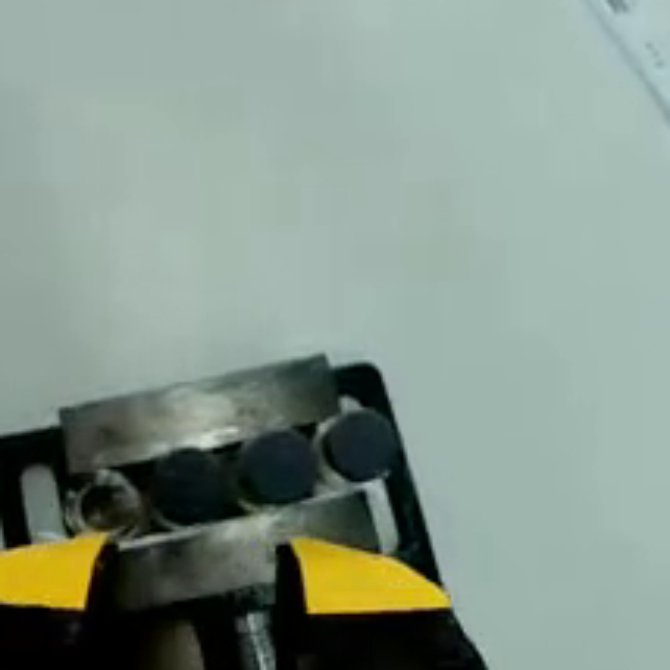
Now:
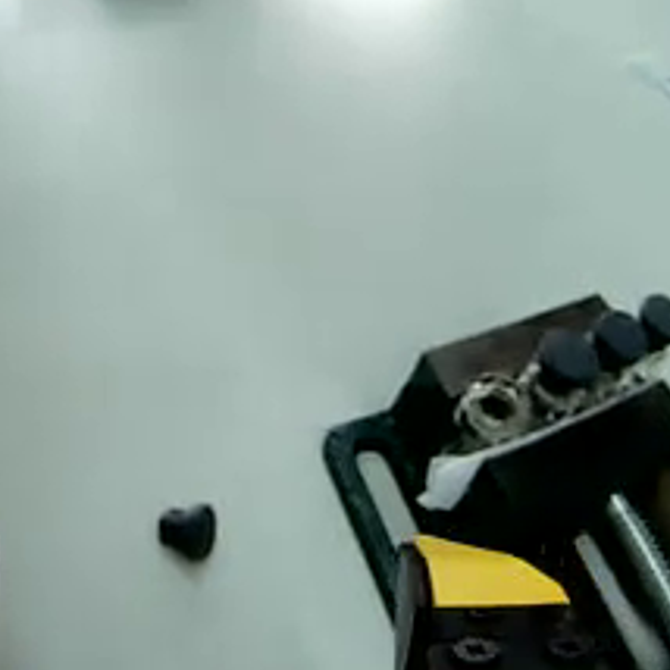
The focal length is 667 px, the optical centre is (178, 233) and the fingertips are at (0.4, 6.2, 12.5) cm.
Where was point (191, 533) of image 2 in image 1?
out of view
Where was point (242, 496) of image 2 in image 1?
out of view
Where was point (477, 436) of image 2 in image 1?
[87, 525]
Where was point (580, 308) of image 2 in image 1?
[291, 375]
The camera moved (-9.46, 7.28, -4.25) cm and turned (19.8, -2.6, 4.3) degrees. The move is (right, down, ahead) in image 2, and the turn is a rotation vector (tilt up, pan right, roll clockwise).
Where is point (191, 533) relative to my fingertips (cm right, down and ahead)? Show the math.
In image 1: out of view, so can't triangulate
Depth ≈ 18.8 cm
Right of the camera ≈ 0.4 cm
Down from the camera ≈ 9.1 cm
Offset = (right, down, depth) - fingertips = (0.4, 9.1, 18.8) - (0.4, 6.2, 12.5) = (0.0, 2.9, 6.3) cm
Between the fingers? no
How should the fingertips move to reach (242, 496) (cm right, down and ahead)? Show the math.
In image 1: out of view, so can't triangulate
Depth ≈ 20.9 cm
Right of the camera ≈ 2.1 cm
Down from the camera ≈ 8.7 cm
Offset = (right, down, depth) - fingertips = (2.1, 8.7, 20.9) - (0.4, 6.2, 12.5) = (1.7, 2.5, 8.4) cm
Between the fingers? no
